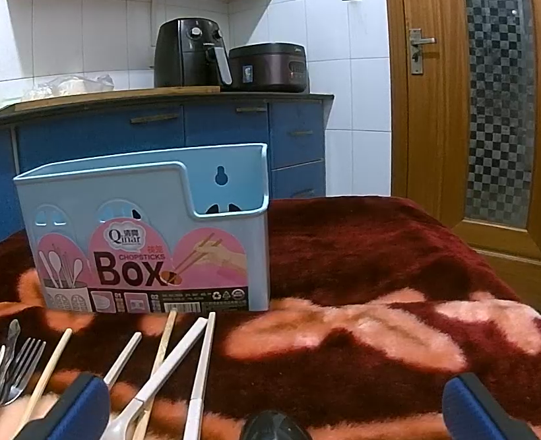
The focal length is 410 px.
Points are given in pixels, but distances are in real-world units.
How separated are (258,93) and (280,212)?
82.1cm

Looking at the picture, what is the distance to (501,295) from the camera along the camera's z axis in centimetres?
28.0

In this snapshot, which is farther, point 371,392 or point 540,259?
point 540,259

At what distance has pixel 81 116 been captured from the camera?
0.797m

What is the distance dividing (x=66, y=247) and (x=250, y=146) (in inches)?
6.13

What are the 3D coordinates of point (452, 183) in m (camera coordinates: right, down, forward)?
(0.682, -0.148, 1.417)

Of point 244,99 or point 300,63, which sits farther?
point 300,63

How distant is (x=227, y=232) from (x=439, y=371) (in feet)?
0.511

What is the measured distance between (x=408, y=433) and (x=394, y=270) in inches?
7.59

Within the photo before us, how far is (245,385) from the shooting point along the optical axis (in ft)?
0.627

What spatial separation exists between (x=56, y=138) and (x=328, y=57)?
1.178 m

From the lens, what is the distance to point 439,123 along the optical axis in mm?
1386

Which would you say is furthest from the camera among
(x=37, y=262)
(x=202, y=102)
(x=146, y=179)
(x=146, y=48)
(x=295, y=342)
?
(x=146, y=48)

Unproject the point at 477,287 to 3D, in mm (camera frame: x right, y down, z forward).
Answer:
(167, 52, 293)

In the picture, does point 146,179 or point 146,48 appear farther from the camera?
point 146,48

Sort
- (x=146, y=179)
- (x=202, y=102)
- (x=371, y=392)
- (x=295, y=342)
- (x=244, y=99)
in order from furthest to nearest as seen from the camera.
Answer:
1. (x=244, y=99)
2. (x=202, y=102)
3. (x=146, y=179)
4. (x=295, y=342)
5. (x=371, y=392)

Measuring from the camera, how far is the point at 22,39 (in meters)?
1.047

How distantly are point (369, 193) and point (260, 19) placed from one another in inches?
36.84

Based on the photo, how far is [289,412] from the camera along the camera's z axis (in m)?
0.169

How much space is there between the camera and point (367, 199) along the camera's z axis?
0.548 meters

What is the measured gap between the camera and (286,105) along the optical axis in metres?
1.411

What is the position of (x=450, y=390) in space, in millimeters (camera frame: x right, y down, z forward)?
(51, 47, 98)

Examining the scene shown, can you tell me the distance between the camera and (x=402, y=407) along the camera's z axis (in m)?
0.166
